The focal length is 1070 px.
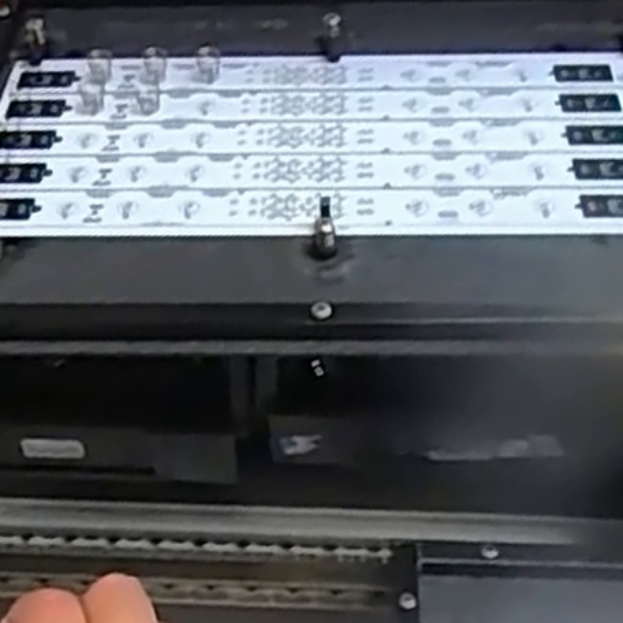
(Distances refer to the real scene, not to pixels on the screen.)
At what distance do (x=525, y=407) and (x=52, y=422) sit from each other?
0.188 metres

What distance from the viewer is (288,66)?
0.491 meters

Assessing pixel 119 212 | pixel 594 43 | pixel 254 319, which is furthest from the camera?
pixel 594 43

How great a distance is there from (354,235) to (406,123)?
0.237 ft

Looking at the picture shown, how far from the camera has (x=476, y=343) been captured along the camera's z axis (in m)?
0.377

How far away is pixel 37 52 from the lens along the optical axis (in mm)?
499

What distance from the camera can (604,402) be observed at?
418mm

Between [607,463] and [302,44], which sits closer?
[607,463]

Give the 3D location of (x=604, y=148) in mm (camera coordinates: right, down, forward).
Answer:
(122, -68, 444)

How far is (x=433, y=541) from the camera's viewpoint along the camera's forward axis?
457 mm

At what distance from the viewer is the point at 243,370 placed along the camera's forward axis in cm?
41.7

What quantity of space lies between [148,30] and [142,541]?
0.243 metres

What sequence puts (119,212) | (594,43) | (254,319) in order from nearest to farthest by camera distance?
(254,319) < (119,212) < (594,43)

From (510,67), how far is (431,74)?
0.036 m

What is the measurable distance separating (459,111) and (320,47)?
0.257ft

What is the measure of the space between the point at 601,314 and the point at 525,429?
74 mm

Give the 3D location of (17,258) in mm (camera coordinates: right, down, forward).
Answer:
(-115, -21, 415)

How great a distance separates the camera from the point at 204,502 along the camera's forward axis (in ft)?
1.524

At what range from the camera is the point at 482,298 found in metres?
0.379

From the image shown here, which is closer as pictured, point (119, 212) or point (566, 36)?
point (119, 212)

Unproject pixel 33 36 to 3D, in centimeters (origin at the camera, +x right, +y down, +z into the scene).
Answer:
(-13.1, -13.0, 49.9)

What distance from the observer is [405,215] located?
0.423m

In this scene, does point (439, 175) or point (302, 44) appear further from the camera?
point (302, 44)
